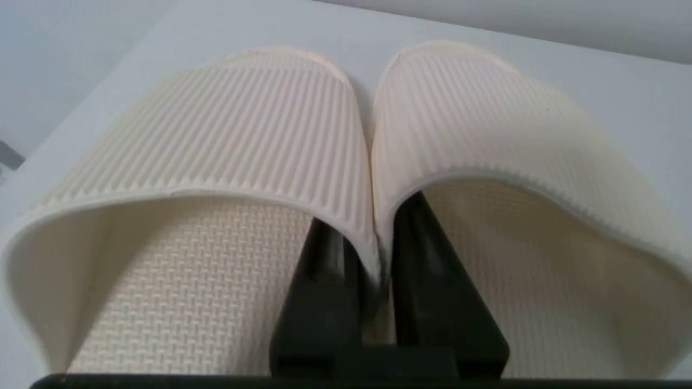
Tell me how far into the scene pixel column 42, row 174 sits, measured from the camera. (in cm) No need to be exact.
roughly 20cm
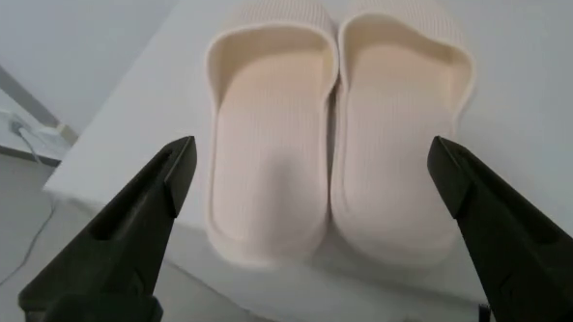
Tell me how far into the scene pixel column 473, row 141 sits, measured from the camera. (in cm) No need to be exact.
roughly 24cm
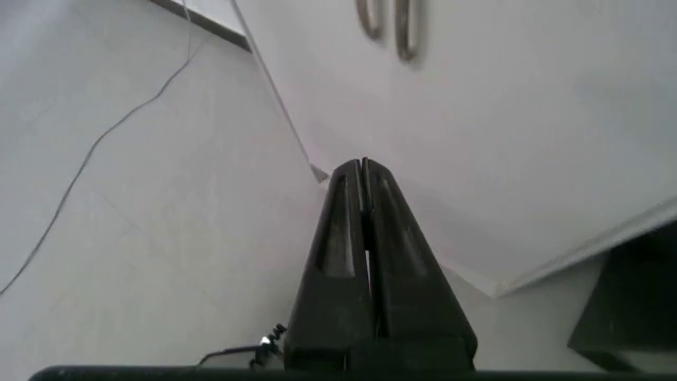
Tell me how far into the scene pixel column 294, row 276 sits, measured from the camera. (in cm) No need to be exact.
roughly 93cm
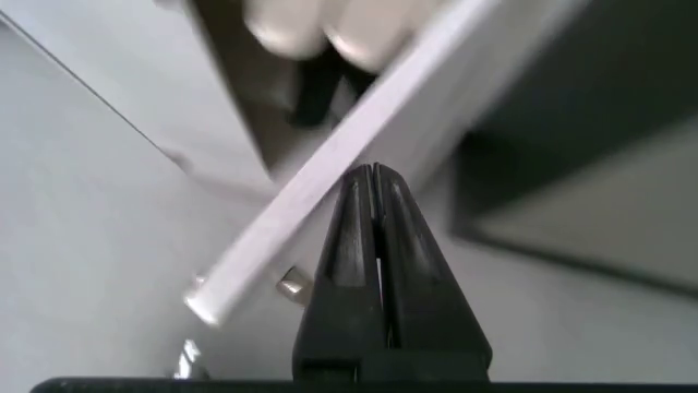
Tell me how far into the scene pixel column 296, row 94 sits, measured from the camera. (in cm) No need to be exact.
roughly 62cm
